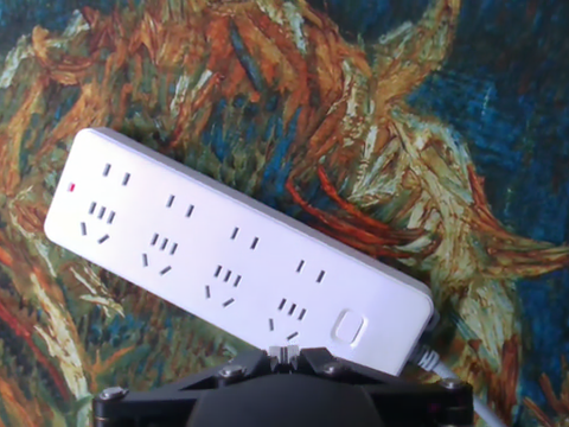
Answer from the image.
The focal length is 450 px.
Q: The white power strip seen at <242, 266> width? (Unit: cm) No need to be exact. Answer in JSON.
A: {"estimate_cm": 9}
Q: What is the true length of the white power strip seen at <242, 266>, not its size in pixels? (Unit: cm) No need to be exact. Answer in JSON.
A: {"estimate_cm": 26}
